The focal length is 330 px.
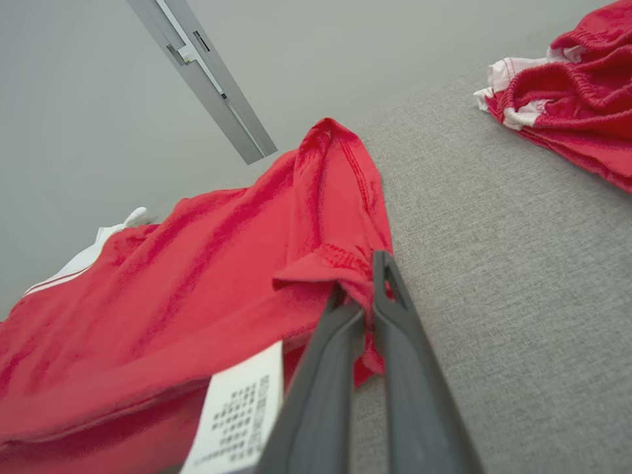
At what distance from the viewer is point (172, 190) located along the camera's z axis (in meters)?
0.756

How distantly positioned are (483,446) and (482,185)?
0.138 meters

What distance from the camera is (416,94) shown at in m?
0.330

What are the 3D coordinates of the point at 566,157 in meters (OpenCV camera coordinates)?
(0.140, -0.045, 0.165)

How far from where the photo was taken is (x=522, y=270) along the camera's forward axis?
14.0 centimetres

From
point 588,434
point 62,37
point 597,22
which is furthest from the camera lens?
point 62,37

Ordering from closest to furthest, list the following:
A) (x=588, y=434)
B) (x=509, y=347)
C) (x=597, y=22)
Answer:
(x=588, y=434) < (x=509, y=347) < (x=597, y=22)

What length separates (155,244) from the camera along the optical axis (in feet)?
0.970

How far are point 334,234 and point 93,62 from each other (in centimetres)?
63.4

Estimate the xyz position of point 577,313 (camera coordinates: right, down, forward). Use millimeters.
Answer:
(106, 31, 119)

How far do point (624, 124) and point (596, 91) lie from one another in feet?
0.118

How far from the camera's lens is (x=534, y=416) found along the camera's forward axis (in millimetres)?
106

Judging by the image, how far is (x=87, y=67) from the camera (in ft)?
1.964

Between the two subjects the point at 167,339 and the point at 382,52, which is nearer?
the point at 167,339

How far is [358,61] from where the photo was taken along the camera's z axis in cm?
59.5

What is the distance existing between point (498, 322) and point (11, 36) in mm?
810

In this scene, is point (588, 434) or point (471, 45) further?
point (471, 45)

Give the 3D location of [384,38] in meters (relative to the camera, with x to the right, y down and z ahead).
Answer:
(0.124, -0.359, 0.571)

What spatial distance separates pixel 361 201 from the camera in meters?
0.211

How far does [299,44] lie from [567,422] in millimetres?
639

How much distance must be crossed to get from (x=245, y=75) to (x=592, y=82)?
56.7cm

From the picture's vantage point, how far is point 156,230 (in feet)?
1.002

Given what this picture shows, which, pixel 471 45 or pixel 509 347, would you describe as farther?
pixel 471 45
